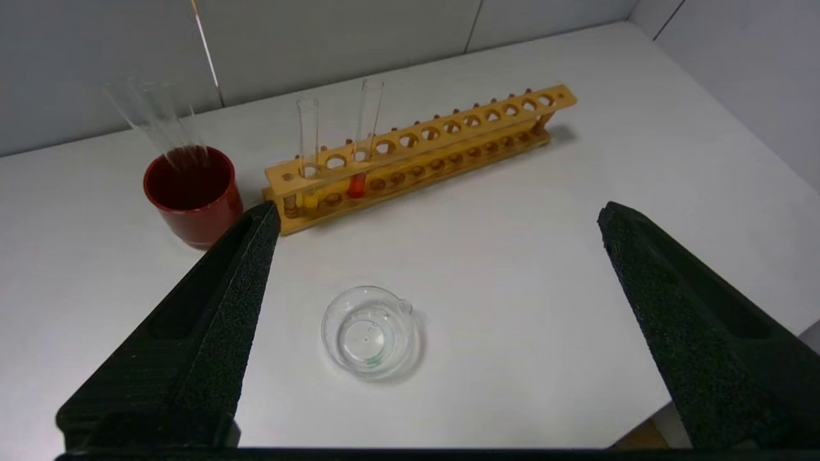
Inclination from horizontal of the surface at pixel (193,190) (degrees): 70
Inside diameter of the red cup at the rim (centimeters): 7.3
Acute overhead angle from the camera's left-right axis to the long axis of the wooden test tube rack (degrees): 28
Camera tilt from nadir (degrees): 31
